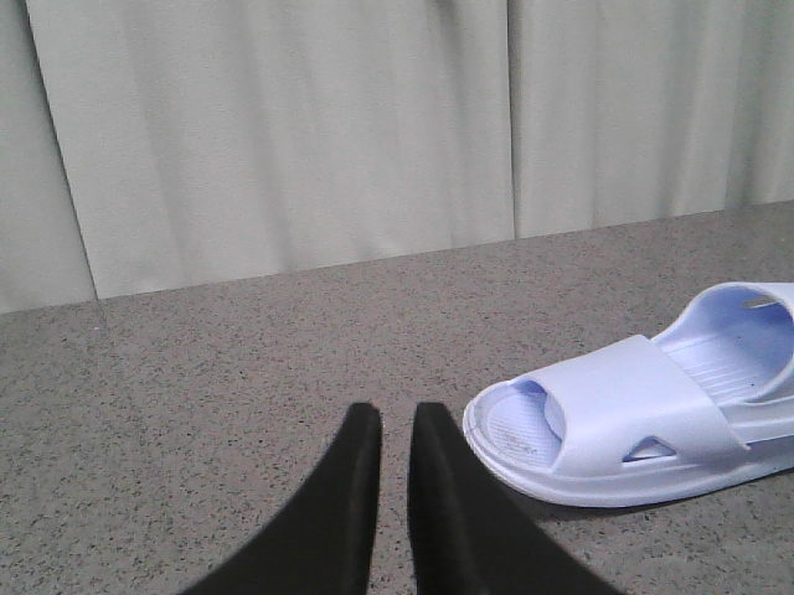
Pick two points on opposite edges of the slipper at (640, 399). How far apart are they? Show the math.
Physical span ~ 8.9 cm
Edge pixels: (623, 341), (670, 498)
Apparent span = sqrt((670 - 623)**2 + (498 - 341)**2) = 164 px
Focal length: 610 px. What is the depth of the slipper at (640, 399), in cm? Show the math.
Distance = focal length * physical span / apparent span = 610 * 8.9 / 164 = 33.1 cm
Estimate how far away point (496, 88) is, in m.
0.61
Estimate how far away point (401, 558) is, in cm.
30.9
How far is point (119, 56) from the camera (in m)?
0.52
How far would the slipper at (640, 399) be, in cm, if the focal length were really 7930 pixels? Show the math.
Distance = focal length * physical span / apparent span = 7930 * 8.9 / 164 = 430.3 cm
